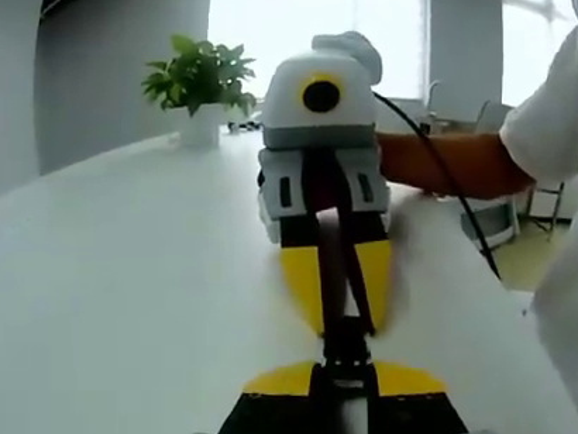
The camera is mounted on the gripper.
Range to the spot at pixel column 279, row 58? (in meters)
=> 2.18
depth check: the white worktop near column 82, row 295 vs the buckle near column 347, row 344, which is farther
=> white worktop
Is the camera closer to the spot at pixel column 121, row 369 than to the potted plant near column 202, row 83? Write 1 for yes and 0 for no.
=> 1
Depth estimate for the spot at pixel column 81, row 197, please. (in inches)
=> 16
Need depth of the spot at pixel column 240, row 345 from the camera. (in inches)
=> 6
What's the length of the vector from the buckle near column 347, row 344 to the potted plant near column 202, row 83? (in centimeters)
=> 87
